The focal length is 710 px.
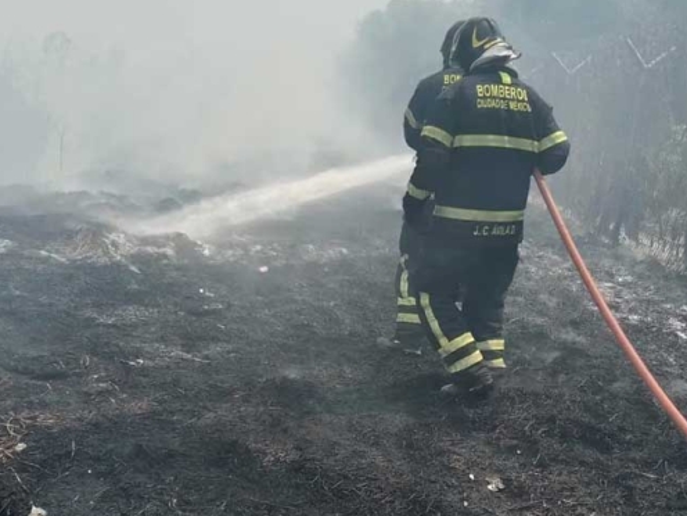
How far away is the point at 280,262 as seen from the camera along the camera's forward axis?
22.3 ft

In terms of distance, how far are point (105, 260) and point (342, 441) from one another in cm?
381

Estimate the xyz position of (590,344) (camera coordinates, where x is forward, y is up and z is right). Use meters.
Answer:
(4.76, -0.59, 1.69)

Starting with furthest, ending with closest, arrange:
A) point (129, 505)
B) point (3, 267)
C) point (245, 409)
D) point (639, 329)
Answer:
1. point (3, 267)
2. point (639, 329)
3. point (245, 409)
4. point (129, 505)

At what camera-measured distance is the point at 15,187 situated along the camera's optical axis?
9884mm

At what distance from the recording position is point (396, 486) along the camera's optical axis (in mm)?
3038

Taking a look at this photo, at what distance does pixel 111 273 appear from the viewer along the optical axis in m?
6.07

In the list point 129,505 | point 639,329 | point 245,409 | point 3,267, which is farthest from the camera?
point 3,267

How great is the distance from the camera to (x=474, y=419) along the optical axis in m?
3.67

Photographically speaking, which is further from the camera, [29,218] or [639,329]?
[29,218]

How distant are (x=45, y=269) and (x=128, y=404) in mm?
2701

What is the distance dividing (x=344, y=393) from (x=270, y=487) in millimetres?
1035

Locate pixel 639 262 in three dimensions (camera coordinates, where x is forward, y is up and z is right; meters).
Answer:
(6.70, -0.05, 2.85)

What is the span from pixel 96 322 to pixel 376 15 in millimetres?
18363

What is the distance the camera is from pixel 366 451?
332 cm

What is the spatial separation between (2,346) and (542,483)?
3297mm

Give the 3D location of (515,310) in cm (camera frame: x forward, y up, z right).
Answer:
(551, -41, 136)

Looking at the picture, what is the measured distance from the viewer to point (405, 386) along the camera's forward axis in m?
4.09

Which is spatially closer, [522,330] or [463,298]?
[463,298]

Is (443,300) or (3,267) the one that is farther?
(3,267)

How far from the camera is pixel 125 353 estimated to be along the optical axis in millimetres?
4465

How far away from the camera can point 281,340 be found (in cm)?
482

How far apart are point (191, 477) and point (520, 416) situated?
1.69 m
